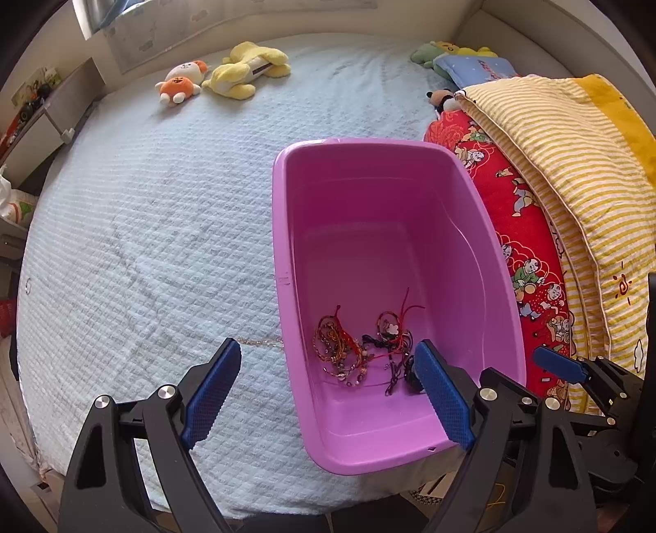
farther from camera: the surface at 508,247 than the surface at 329,417? True or false?
False.
Estimate depth: the surface at 521,130. Report lengths in centimetres. A rough figure will do.
Approx. 22 cm.
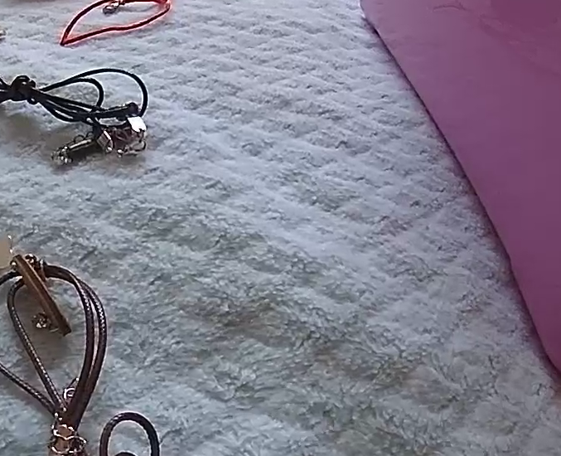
farther from camera: the surface at 507,198 than the surface at 557,142? True or false?
True.
Estimate depth: the surface at 311,424. Report lengths in centimetres. A rough figure will do.
Approx. 11 cm.
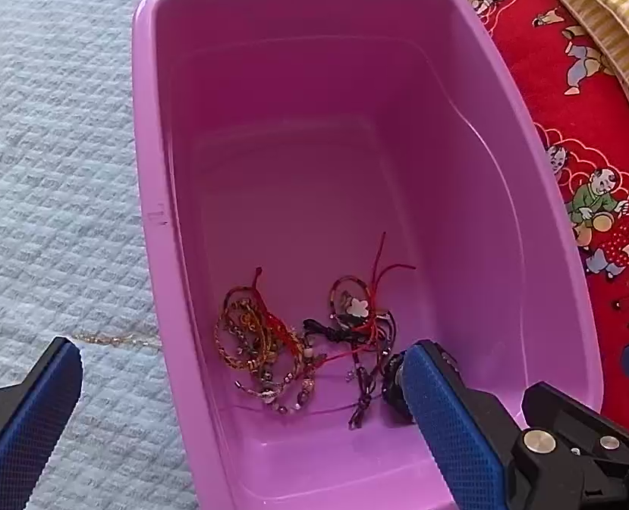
Estimate depth: the surface at 243,248. Report lengths in centimetres. A rough figure will do.
Approx. 41 cm.
